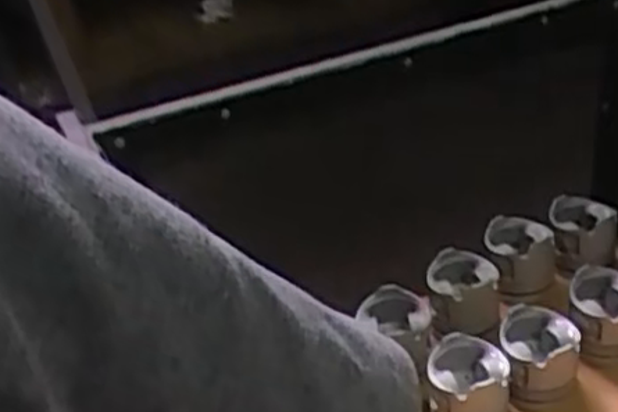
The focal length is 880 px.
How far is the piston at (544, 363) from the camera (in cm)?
105.2
